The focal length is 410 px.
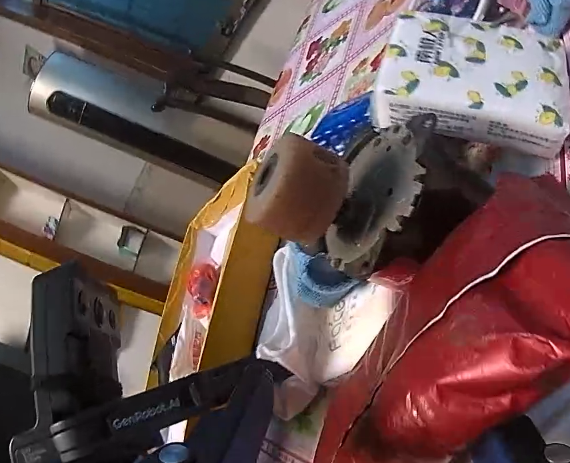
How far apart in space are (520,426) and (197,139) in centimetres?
208.9

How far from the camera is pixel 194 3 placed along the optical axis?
5.791 ft

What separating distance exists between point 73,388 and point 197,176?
1996 millimetres

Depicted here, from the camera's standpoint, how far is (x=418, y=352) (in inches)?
3.55

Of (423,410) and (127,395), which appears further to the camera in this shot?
(127,395)

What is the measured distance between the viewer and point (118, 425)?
15.7 cm

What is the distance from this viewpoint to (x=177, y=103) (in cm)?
130.8

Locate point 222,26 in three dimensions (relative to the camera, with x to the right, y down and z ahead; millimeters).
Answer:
(-332, -976, 1779)

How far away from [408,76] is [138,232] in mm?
2178

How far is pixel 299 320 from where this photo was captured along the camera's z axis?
0.199 meters

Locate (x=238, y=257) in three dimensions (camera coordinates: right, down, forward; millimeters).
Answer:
(-39, 21, 336)

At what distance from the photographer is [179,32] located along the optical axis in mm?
1985

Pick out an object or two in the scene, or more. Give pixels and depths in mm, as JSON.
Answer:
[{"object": "crinkled red foil bag", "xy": [483, 341], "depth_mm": 74}]

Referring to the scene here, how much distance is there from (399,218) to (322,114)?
0.310 metres

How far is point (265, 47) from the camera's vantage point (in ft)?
5.790

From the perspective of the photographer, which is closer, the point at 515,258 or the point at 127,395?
the point at 515,258

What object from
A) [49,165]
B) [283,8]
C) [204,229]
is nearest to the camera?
[204,229]

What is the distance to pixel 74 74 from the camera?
5.885 feet
